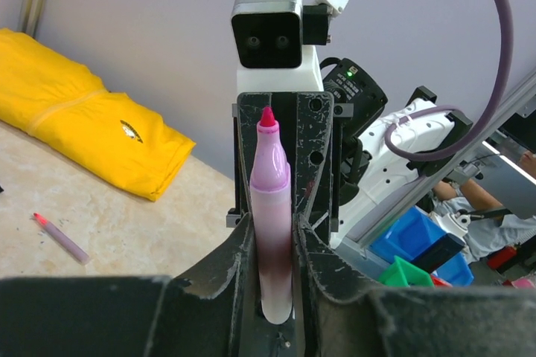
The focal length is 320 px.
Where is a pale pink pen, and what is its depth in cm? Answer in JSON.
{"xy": [269, 180], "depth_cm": 11.0}
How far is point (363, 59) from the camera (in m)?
0.710
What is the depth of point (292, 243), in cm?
13.0
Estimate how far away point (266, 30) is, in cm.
19.1
